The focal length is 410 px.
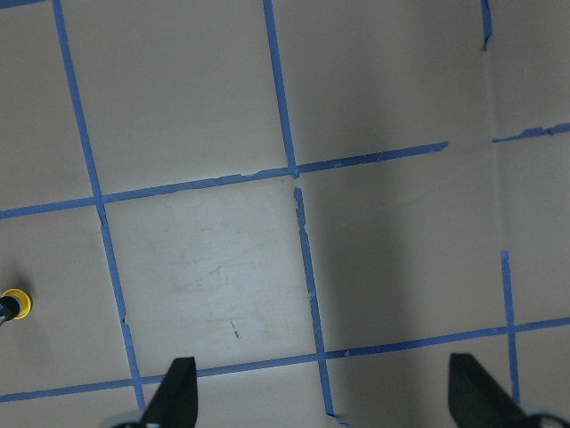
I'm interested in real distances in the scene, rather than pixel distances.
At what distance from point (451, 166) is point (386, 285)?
16.5 centimetres

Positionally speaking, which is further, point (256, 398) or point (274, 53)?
point (256, 398)

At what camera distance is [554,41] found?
0.47 meters

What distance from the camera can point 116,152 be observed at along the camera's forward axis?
0.50 metres

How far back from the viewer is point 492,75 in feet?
1.57

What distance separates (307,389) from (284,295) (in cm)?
12.9

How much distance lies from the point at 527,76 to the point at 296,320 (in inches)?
15.79

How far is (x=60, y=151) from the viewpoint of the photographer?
1.629ft

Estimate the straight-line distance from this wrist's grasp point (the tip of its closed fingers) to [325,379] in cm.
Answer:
40.5

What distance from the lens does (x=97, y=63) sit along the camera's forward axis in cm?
48.2

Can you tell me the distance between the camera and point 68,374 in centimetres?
53.5

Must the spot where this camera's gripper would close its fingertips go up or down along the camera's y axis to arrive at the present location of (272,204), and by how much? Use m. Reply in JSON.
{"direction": "up", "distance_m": 0.071}

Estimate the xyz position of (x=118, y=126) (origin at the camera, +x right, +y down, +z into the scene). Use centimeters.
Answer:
(-20.2, -10.7, 49.2)

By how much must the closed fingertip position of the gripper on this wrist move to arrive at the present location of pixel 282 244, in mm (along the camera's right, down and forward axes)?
(-18, -22, 349)

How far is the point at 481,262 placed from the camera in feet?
1.67

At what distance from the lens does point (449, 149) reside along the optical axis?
0.49m

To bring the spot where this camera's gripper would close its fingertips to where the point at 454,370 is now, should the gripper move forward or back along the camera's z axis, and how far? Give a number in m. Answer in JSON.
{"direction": "back", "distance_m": 0.021}

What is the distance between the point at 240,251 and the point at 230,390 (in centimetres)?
18.5

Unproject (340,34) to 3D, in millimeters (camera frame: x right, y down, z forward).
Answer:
(61, -208, 475)

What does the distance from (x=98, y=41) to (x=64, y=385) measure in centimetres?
43.4

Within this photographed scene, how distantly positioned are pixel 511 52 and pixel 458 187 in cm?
16.5

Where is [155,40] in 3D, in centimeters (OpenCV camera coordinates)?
(-15.3, -20.3, 47.8)

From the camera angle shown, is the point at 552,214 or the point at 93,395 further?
the point at 93,395

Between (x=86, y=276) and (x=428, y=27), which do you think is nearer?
(x=428, y=27)

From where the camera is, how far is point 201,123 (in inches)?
19.31
